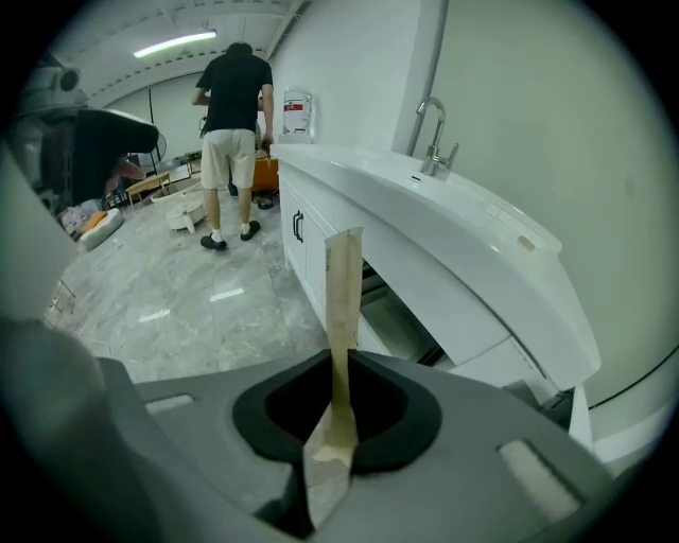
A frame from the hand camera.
**Question:** nearer the camera? pixel (373,344) or pixel (484,264)
**Answer:** pixel (484,264)

**Question:** nearer the camera? pixel (434,315) or pixel (265,175)
**Answer:** pixel (434,315)

**Question:** nearer the camera? pixel (334,352) or pixel (222,265)
**Answer:** pixel (334,352)

**Question:** camera to pixel (453,245) distance pls
**Answer:** 14 cm

**Question:** Distance of pixel (334,352) relative to pixel (434,315)?
**Answer:** 15 cm

**Question:** Pixel (453,245) from pixel (265,175), distance?
**Answer:** 213 cm

